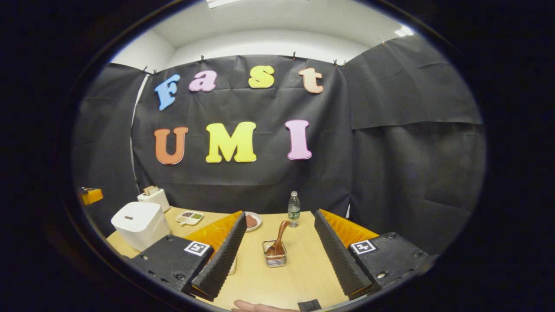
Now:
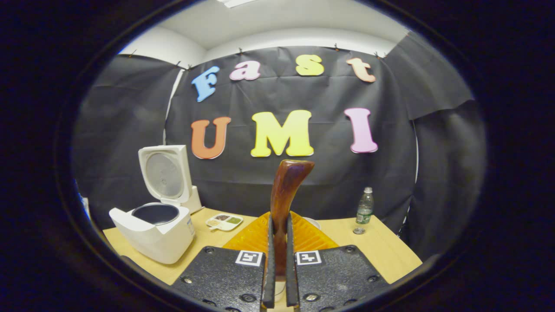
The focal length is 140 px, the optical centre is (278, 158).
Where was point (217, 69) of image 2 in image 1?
[178, 77]
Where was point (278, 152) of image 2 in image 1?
[227, 159]
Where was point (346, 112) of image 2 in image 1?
[286, 123]
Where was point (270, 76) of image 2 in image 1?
[224, 87]
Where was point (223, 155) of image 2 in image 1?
[183, 161]
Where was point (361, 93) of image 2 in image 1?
[306, 104]
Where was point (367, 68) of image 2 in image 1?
[317, 79]
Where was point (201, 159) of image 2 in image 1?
[165, 164]
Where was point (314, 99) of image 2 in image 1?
[260, 111]
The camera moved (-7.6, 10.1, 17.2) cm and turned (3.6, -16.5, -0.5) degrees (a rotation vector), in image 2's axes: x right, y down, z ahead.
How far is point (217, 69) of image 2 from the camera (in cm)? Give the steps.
Match in image 1: (178, 77)
Lens distortion: too large to triangulate
Depth by eye: about 85.5 cm
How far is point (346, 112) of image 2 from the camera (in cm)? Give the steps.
Match in image 1: (286, 123)
Lens distortion: too large to triangulate
Depth by eye: about 72.6 cm
